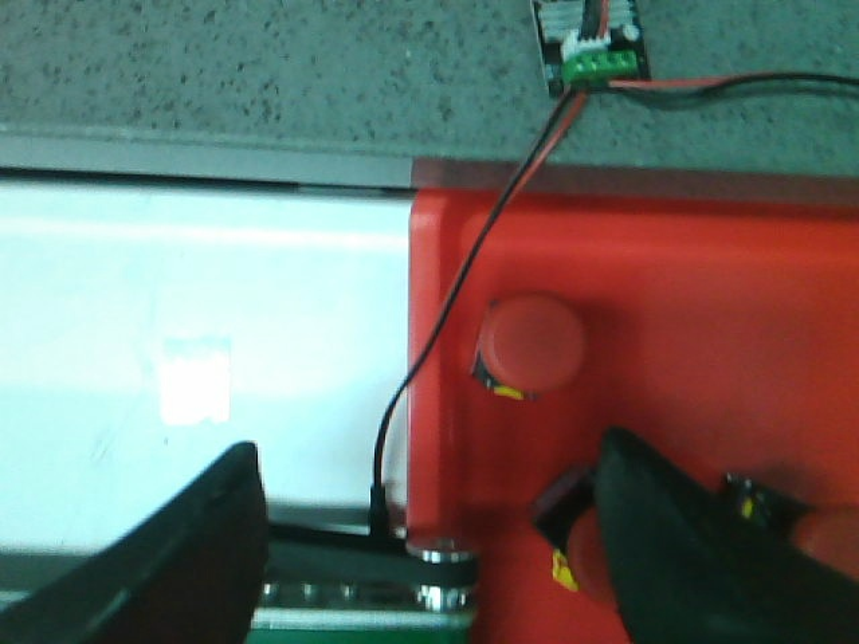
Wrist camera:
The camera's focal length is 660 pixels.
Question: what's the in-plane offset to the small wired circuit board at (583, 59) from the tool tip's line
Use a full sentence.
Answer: The in-plane displacement between the gripper axis and the small wired circuit board amounts to 4.6 centimeters right and 7.0 centimeters up.

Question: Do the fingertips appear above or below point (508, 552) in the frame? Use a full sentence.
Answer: The fingertips appear above point (508, 552) in the frame.

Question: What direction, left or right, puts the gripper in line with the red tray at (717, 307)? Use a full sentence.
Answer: To reach the red tray, the hand has to go right.

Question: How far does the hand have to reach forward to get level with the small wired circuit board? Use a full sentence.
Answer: Along where the gripper points, the separation between its tips and the small wired circuit board is 12.7 centimeters.

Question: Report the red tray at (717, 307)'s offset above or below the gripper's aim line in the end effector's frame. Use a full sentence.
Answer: The up/down offset of the red tray at (717, 307) from the tool axis, in the gripper's own frame, is 3.7 centimeters down.

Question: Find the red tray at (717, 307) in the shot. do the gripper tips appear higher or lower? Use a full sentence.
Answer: In the shot, the gripper tips appear lower than the red tray at (717, 307).

